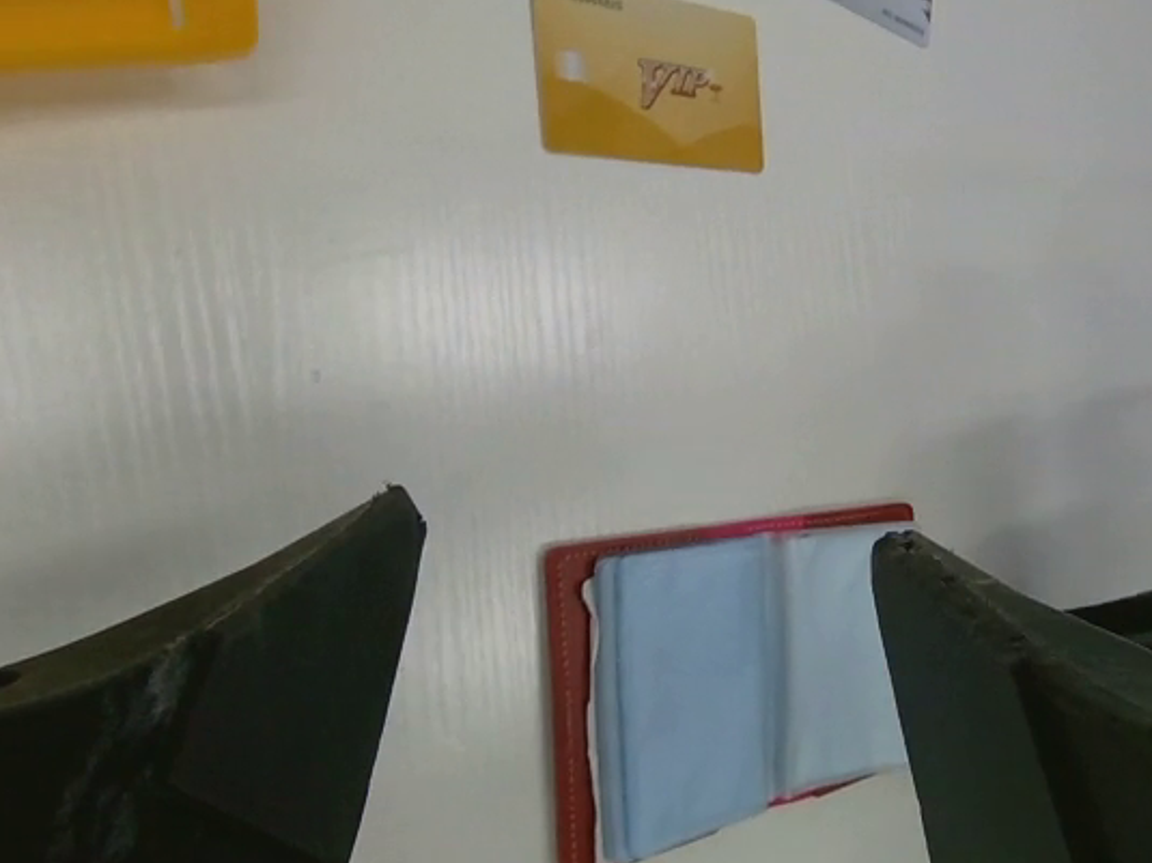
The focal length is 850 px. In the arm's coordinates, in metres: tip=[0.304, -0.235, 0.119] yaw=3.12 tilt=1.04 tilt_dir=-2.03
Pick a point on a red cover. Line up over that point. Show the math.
Red cover: pixel (569, 564)
Where the gripper would land: (438, 519)
Offset right in the image: about 0.039 m
Offset up in the image: about -0.015 m
Image right, in the arm's axes = (cos(yaw), sin(yaw)) = (cos(3.12), sin(3.12)) = (-1.000, 0.022)
Image up, in the arm's axes = (-sin(yaw), cos(yaw)) = (-0.022, -1.000)
Move = offset right * image right + offset up * image up = 0.039 * (-1.000, 0.022) + (-0.015) * (-0.022, -1.000) = (-0.039, 0.016) m
New position = tip + move = (0.304, -0.235) + (-0.039, 0.016) = (0.265, -0.219) m
Length of the move = sqrt((-0.039)^2 + 0.016^2) = 0.042 m
Already lined up (within 0.02 m)? 0.042 >= 0.02, so no
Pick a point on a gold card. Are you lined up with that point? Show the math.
Gold card: pixel (644, 74)
Where the gripper would land: (438, 519)
Offset right in the image: about 0.064 m
Offset up in the image: about 0.139 m
Image right, in the arm's axes = (cos(yaw), sin(yaw)) = (cos(3.12), sin(3.12)) = (-1.000, 0.022)
Image up, in the arm's axes = (-sin(yaw), cos(yaw)) = (-0.022, -1.000)
Move = offset right * image right + offset up * image up = 0.064 * (-1.000, 0.022) + 0.139 * (-0.022, -1.000) = (-0.067, -0.138) m
New position = tip + move = (0.304, -0.235) + (-0.067, -0.138) = (0.237, -0.373) m
Length of the move = sqrt((-0.067)^2 + (-0.138)^2) = 0.153 m
Lined up (within 0.02 m)? 0.153 >= 0.02, so no
